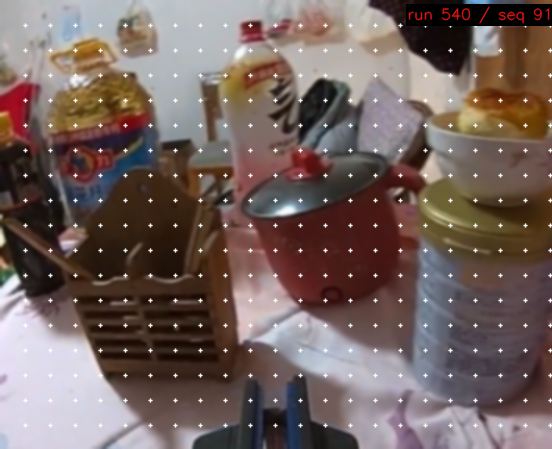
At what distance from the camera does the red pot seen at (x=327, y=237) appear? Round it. 47 centimeters
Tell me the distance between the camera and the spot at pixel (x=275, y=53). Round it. 60 centimeters
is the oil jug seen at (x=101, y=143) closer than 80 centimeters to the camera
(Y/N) Y
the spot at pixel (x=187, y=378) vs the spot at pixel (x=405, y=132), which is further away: the spot at pixel (x=405, y=132)
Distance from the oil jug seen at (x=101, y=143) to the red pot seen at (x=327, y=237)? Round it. 35 centimeters
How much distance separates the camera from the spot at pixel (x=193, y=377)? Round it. 45 centimeters
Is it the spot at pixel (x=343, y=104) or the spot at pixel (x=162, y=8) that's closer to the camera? the spot at pixel (x=343, y=104)
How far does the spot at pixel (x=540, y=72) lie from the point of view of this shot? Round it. 75 centimeters
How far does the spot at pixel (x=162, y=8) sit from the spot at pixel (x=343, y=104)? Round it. 166 centimeters
